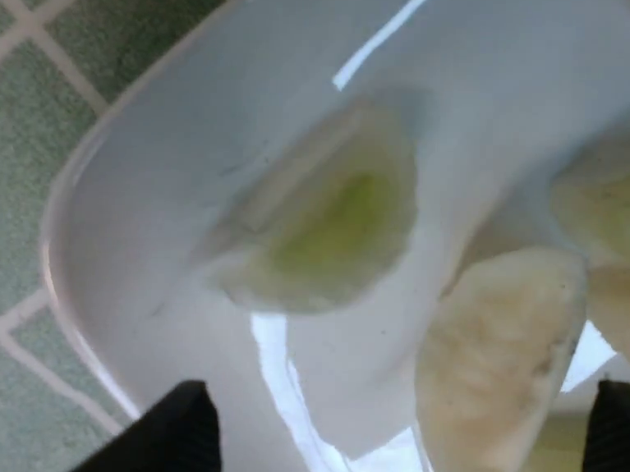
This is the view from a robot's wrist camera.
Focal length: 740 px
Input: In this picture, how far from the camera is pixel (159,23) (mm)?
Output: 140 mm or so.
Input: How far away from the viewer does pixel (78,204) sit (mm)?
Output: Looks like 127 mm.
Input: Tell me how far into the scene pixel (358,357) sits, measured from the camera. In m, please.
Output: I'd estimate 0.17 m.
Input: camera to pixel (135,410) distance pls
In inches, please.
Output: I'd estimate 6 in.
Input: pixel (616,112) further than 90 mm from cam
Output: yes
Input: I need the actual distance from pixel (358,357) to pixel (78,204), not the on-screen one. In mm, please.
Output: ~70 mm
